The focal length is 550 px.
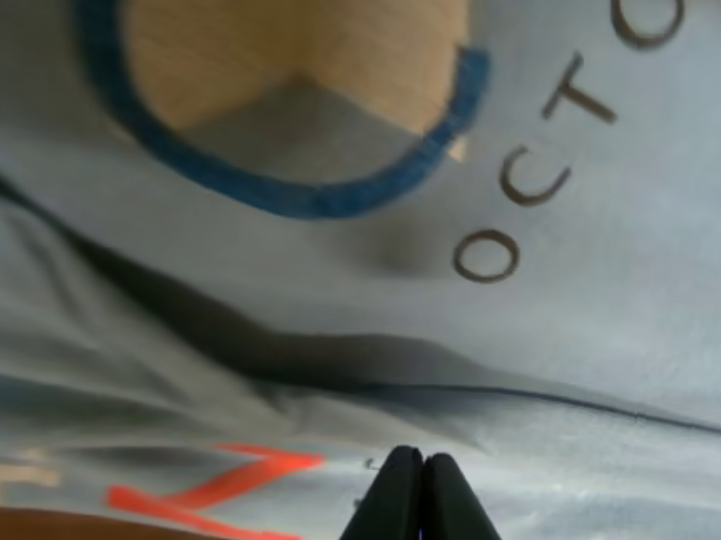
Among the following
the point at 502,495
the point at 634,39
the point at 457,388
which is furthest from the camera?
the point at 502,495

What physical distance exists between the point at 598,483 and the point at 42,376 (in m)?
0.165

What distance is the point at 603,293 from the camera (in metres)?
0.131

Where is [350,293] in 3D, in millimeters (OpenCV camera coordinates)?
(-2, 6, 132)

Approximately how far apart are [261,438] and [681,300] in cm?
11.9

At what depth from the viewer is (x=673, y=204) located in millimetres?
117

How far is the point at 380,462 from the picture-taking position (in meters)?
0.159

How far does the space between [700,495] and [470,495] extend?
15.4 cm

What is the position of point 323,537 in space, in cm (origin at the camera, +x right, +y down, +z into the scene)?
(-1.2, 9.0, 18.3)

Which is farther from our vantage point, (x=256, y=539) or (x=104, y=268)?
(x=256, y=539)

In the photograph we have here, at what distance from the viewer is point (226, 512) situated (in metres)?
0.174

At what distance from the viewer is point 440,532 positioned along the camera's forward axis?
0.064 metres

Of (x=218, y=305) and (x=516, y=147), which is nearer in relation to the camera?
(x=516, y=147)

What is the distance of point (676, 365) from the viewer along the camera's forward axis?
14.4 centimetres

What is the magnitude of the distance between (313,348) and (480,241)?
51mm

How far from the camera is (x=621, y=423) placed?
156 millimetres

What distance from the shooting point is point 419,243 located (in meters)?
0.123

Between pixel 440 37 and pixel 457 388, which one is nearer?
pixel 440 37

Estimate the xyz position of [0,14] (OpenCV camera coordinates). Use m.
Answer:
(-0.061, -0.043, 0.101)

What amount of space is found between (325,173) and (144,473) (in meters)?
0.108

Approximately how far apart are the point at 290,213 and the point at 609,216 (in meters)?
0.072

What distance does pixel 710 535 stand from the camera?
18.8 cm

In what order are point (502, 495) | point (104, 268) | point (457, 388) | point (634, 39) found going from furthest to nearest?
point (502, 495), point (457, 388), point (104, 268), point (634, 39)
